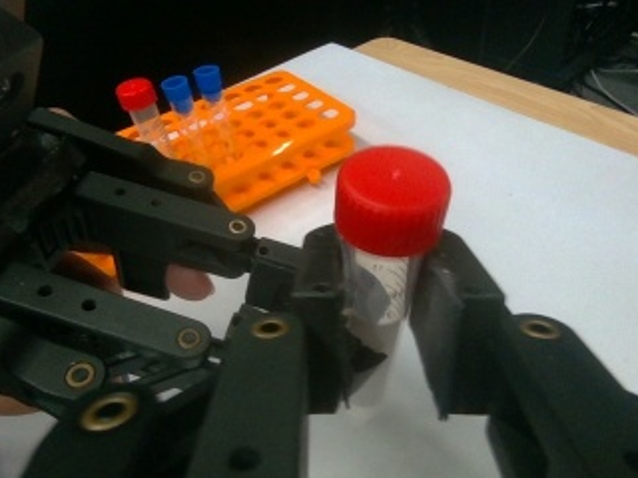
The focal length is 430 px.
The distance from the camera to the red cap at (391, 198) comes out to 8 centimeters.
The distance from the camera to pixel (14, 309) comes out to 10 centimeters.
The distance from the camera to pixel (180, 371) comes out to 10 centimeters.
